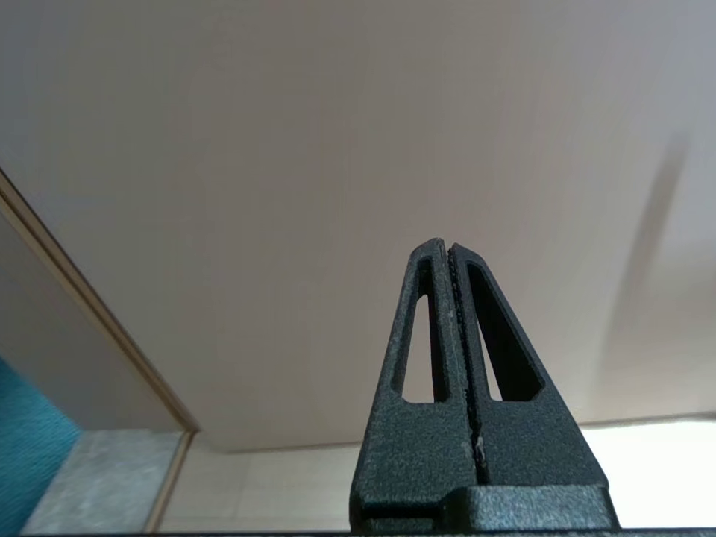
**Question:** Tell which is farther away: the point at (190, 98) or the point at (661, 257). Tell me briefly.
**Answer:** The more distant is the point at (661, 257).

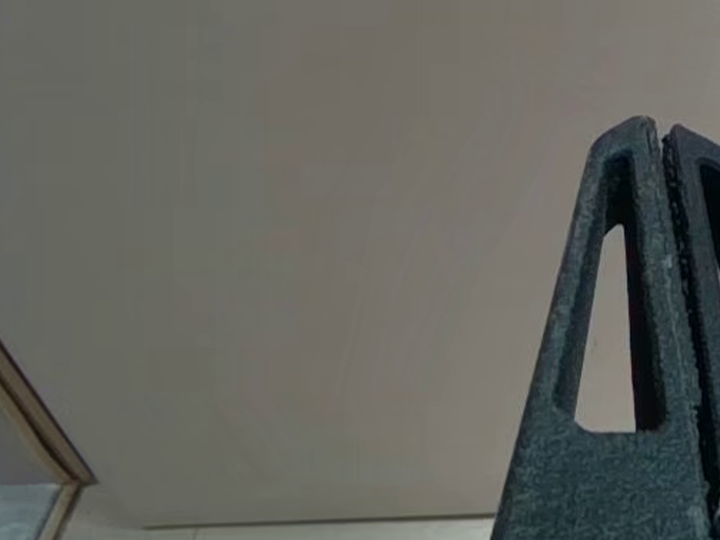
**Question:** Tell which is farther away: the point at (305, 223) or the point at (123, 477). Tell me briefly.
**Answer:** The more distant is the point at (123, 477).

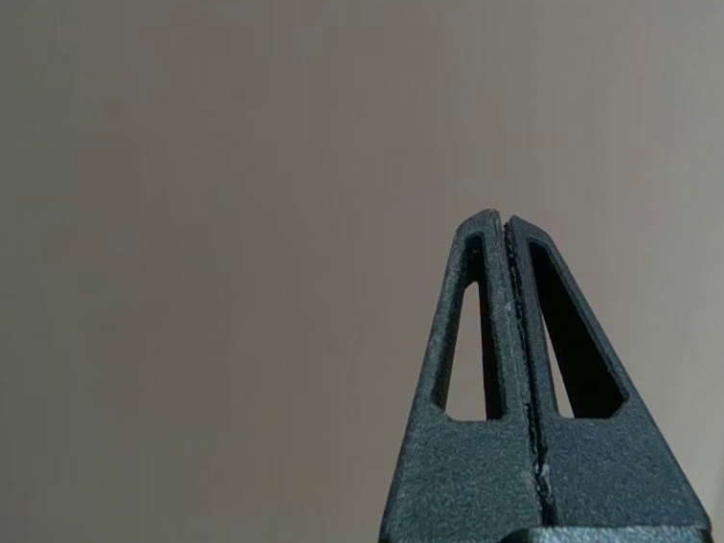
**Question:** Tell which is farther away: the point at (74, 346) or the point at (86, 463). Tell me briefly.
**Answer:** The more distant is the point at (86, 463).

